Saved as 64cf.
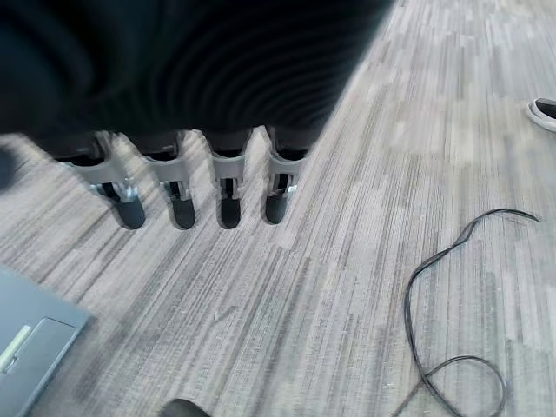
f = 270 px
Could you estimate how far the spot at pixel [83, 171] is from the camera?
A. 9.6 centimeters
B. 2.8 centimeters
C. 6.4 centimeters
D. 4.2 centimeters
A.
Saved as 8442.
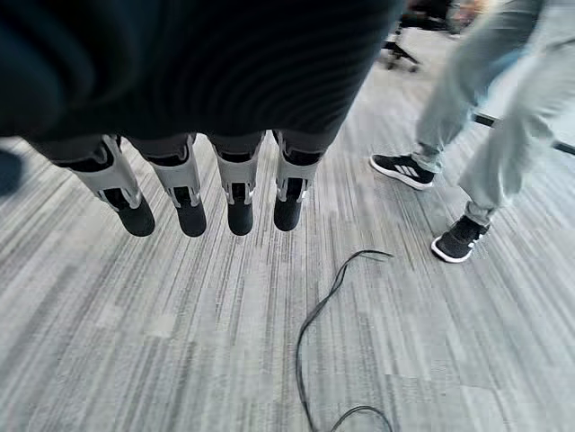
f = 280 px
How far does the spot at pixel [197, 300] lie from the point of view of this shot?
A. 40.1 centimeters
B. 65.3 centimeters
B.
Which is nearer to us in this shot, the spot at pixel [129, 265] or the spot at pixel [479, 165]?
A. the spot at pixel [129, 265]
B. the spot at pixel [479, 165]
A.
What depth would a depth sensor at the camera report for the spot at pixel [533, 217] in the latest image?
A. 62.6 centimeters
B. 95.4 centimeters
B.
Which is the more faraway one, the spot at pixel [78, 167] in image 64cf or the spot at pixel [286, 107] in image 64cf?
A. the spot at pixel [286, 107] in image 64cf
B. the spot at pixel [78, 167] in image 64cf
B.
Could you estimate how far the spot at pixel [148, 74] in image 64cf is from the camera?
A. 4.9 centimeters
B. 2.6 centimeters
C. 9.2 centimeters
A.
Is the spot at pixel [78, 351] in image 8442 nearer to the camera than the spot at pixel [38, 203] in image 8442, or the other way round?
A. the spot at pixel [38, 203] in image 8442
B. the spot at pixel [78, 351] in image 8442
B.
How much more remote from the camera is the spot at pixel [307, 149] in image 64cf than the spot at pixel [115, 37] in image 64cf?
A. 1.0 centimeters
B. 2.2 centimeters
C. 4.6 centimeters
C.
